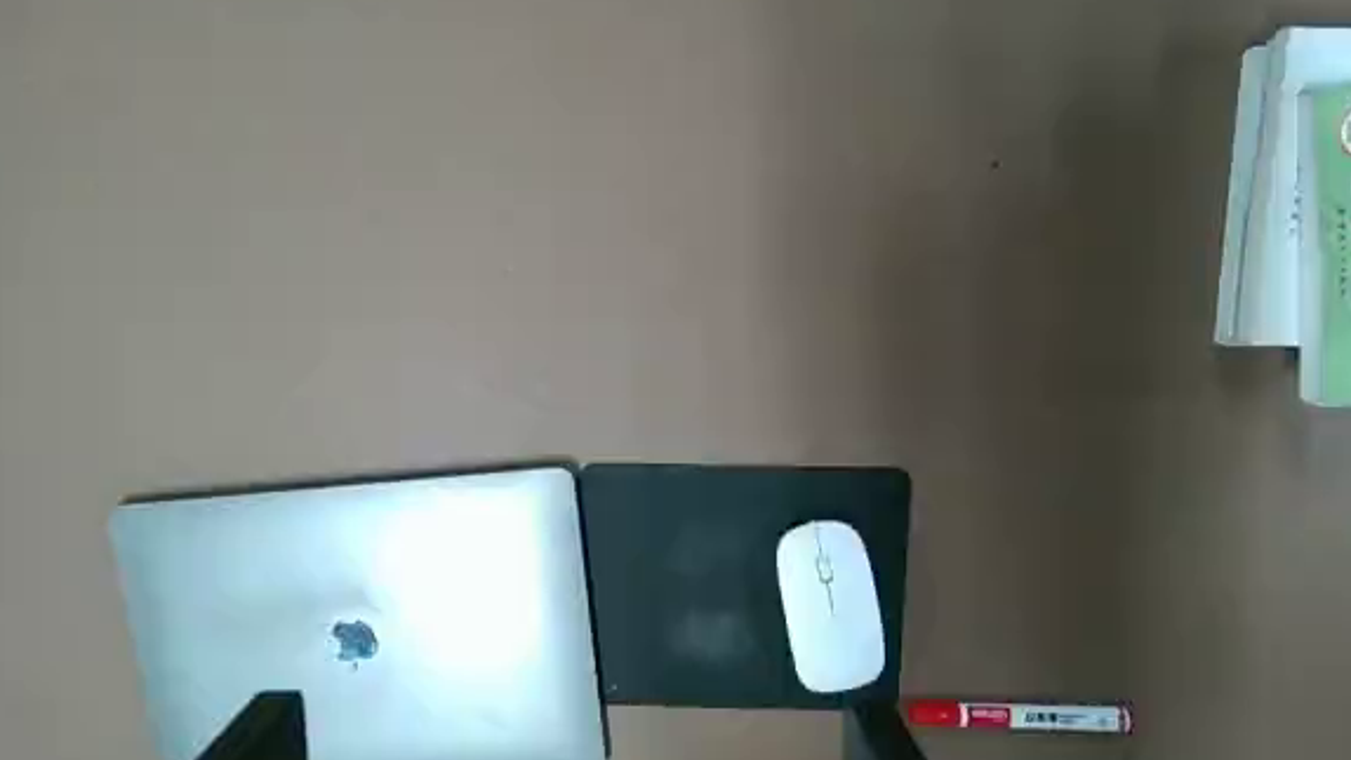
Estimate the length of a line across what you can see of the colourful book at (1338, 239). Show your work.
True size ≈ 17.4 cm
Edges: (1338, 85), (1338, 405)
Size in the image = 405 - 85 = 320 px
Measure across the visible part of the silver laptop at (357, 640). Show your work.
True size ≈ 30.5 cm
Edges: (139, 660), (589, 620)
Size in the image = √((589 - 139)² + (660 - 620)²) = 452 px
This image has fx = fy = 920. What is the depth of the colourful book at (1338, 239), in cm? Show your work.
Depth = focal length · true size / size in the image = 920 · 17.4 / 320 = 50.0 cm
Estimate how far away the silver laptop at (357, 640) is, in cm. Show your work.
Depth = focal length · true size / size in the image = 920 · 30.5 / 452 = 62.1 cm
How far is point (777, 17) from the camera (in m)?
0.54
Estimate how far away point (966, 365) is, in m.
0.56
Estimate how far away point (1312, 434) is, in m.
0.56
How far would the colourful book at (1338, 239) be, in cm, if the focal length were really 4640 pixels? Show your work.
Depth = focal length · true size / size in the image = 4640 · 17.4 / 320 = 252.3 cm
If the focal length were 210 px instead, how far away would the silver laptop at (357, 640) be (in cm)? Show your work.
Depth = focal length · true size / size in the image = 210 · 30.5 / 452 = 14.2 cm
